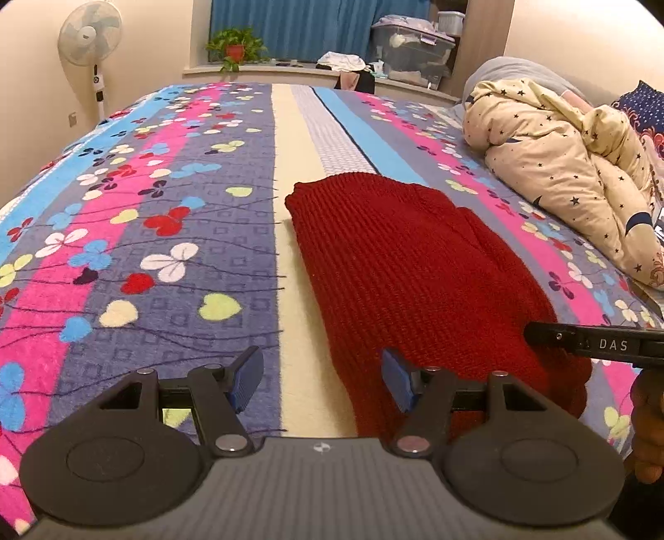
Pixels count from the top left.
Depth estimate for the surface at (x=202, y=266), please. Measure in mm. 320
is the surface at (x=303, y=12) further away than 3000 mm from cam No.
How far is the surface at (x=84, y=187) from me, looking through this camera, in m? 0.426
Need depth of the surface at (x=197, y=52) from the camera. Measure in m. 1.597
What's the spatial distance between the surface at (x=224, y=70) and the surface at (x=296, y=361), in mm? 2032
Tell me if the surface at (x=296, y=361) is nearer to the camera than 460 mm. Yes.
